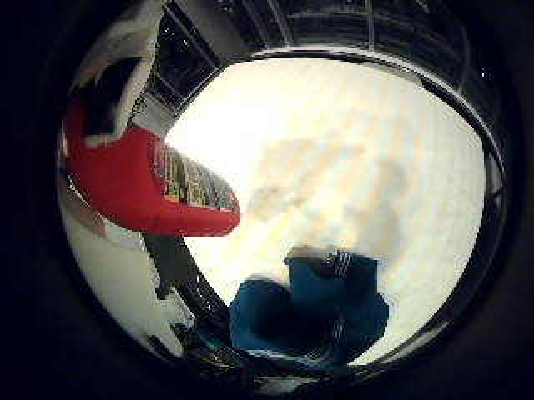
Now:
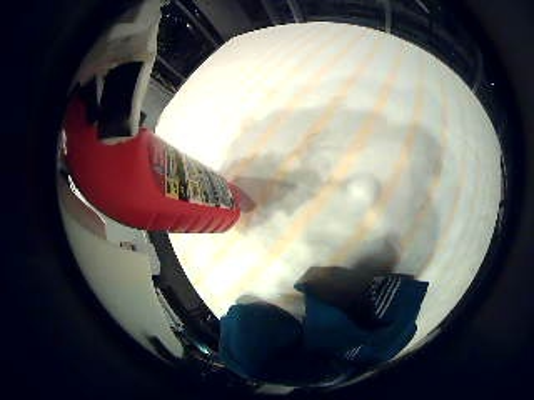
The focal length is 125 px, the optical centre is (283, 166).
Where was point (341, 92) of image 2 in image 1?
[312, 134]
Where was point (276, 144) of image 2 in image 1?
[270, 172]
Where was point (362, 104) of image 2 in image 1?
[326, 142]
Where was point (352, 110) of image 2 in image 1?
[318, 148]
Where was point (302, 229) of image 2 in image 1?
[287, 223]
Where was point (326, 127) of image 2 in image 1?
[301, 161]
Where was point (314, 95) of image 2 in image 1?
[294, 137]
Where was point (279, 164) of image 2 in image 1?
[272, 185]
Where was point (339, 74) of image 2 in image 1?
[313, 118]
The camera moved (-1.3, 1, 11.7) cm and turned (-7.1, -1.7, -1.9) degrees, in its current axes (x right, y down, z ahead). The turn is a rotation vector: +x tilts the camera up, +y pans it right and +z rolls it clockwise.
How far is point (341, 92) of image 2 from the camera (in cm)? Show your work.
Match in image 1: (312, 134)
Lens distortion: too large to triangulate
Depth by eye ≈ 19.0 cm
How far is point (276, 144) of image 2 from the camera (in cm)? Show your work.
Match in image 1: (270, 172)
Lens distortion: small
Corrected for the turn = (270, 172) rotated by (7.1, 1.7, 1.9) degrees = (274, 156)
Parallax in y = 156 - 144 = 12 px
Pixels from centre = 156 - 166 = -10 px
Depth = (focal length · move down - pixels from centre · move ahead) / parallax = (125 · 1 - (-10) · 11.7) / 12 = (125 - (-117)) / 12 = 242 / 12 = 20.2 cm
